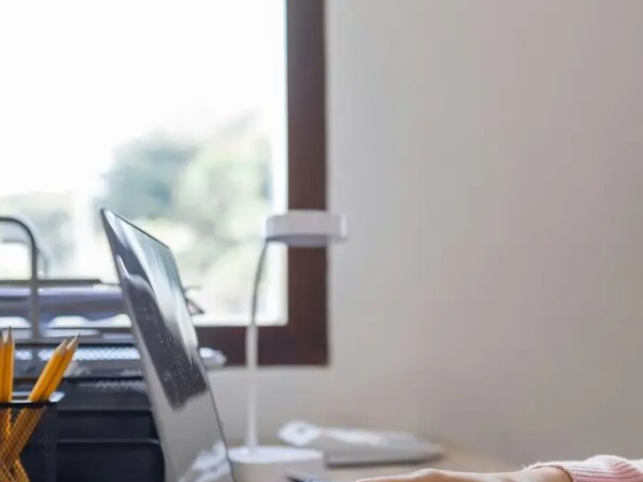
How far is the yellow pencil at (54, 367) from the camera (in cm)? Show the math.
Opposite edges: (72, 340), (36, 402)
Physical size parallel to the image plane ≈ 6.8 cm
Apparent size = √((72 − 36)² + (402 − 340)²) = 72 px
Focal length ≈ 1030 px
Distance from the camera = focal length × physical size / apparent size = 1030 × 6.8 / 72 = 97.3 cm
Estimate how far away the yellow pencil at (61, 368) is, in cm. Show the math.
Opposite edges: (77, 338), (45, 399)
Physical size parallel to the image plane ≈ 6.7 cm
Apparent size = √((77 − 45)² + (399 − 338)²) = 69 px
Distance from the camera = focal length × physical size / apparent size = 1030 × 6.7 / 69 = 100.0 cm
